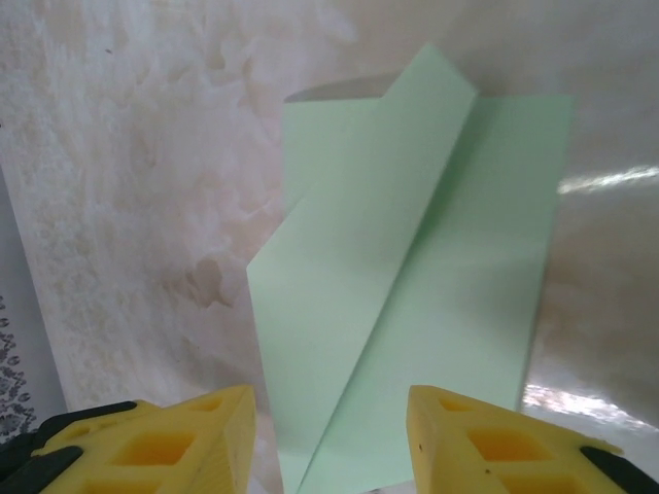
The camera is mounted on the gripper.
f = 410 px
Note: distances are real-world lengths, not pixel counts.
Q: Point (469, 419) is how far from point (415, 176)?
A: 67 millimeters.
Q: Which one is closer to the lens, point (553, 289) or point (194, 37), in this image?
A: Point (553, 289).
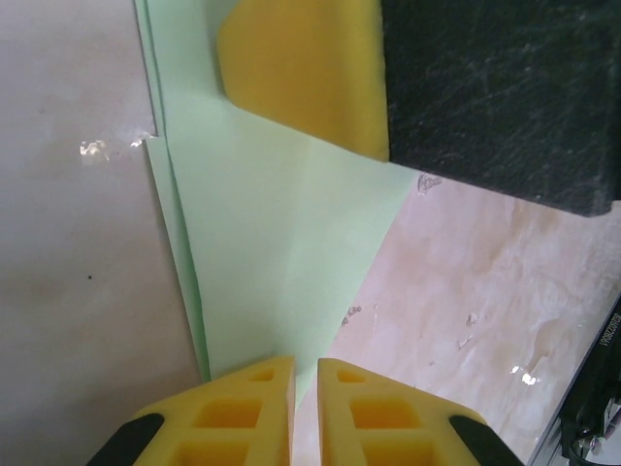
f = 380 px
Q: Point (479, 278) is how far from point (150, 297)?
A: 138 millimeters.
Q: Which one is closer to the lens, point (479, 278) or point (150, 297), in this image?
A: Point (150, 297).
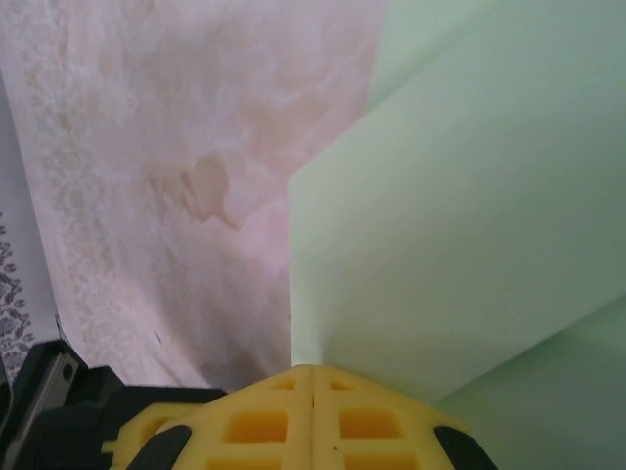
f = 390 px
Q: Point (284, 187) is how far from point (496, 53)?
A: 64 millimeters.
Q: Which one is closer to the lens, point (284, 187) or point (479, 354), in this image?
A: Point (479, 354).
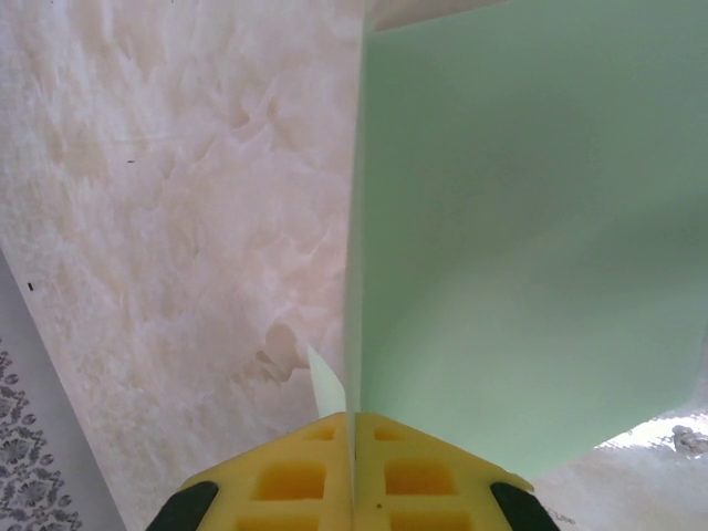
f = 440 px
Q: Point (597, 405) is how far from point (573, 35)?
A: 94 millimeters.
